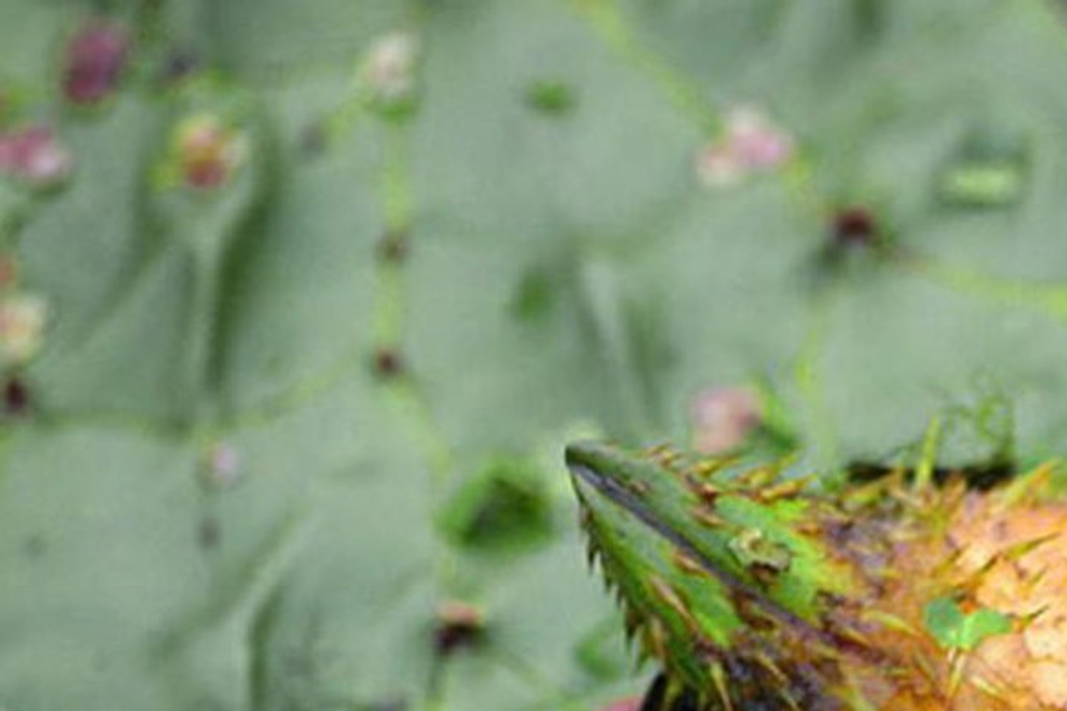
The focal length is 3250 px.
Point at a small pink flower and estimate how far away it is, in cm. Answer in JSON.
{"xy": [745, 148], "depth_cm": 39.1}
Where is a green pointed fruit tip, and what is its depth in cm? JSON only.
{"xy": [692, 549], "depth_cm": 31.4}
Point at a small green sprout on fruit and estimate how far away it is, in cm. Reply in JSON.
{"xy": [963, 624], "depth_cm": 31.9}
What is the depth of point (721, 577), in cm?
31.5
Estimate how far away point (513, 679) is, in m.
0.362
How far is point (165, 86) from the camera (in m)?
0.402
